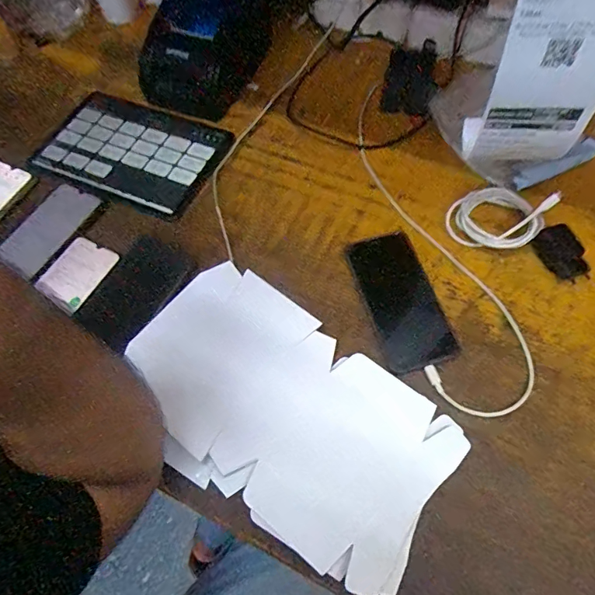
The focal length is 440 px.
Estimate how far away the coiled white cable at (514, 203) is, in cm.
50.9
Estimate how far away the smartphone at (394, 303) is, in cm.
48.4
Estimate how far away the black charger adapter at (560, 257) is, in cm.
47.9
